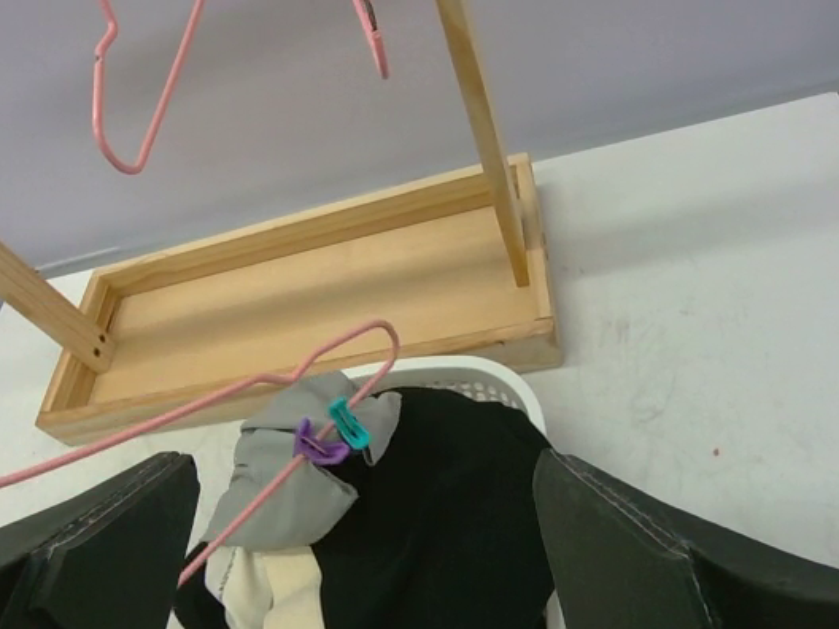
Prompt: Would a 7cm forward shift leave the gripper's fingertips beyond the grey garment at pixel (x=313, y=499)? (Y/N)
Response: N

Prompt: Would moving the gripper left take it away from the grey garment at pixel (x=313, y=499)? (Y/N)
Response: N

